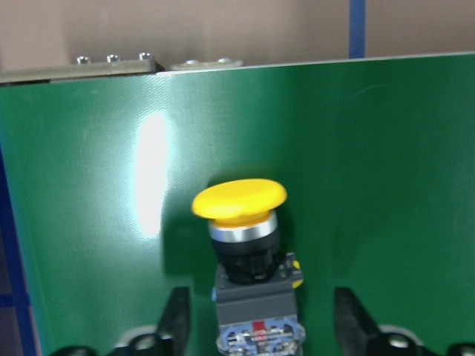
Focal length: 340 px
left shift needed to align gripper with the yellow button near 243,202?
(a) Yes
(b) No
a
